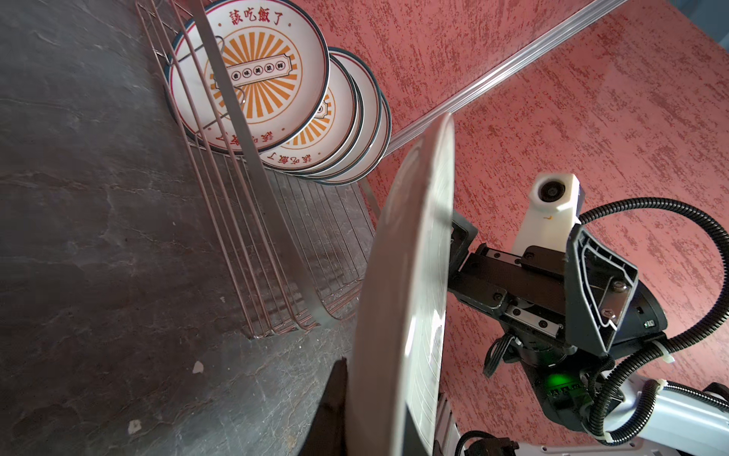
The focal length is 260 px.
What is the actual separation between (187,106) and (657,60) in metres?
1.049

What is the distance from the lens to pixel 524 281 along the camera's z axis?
0.229 metres

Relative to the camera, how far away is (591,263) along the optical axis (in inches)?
6.64

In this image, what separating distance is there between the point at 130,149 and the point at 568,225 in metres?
0.405

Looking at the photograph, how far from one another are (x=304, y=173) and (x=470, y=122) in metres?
0.667

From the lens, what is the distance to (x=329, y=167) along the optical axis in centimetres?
37.7

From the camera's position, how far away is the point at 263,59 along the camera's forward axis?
0.292 meters

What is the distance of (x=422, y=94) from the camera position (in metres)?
0.775

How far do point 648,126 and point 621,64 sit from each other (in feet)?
0.585

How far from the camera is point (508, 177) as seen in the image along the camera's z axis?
75.5cm

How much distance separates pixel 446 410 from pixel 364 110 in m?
0.715

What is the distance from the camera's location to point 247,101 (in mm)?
284

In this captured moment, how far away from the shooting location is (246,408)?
0.738ft

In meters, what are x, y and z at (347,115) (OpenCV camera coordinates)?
(-0.025, -0.153, 0.372)

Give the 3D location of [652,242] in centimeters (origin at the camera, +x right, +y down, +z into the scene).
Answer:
(67.4, 3.2, 60.7)

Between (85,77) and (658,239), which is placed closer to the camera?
(85,77)

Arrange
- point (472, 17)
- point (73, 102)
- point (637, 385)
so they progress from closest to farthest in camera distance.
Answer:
point (73, 102), point (637, 385), point (472, 17)

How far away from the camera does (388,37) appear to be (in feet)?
1.878

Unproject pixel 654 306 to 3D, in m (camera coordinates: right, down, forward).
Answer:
(0.258, 0.066, 0.232)

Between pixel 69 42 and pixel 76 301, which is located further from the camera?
pixel 69 42

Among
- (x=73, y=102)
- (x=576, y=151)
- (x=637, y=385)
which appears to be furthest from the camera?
(x=576, y=151)

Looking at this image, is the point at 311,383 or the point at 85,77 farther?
the point at 311,383

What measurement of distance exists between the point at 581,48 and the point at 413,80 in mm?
491
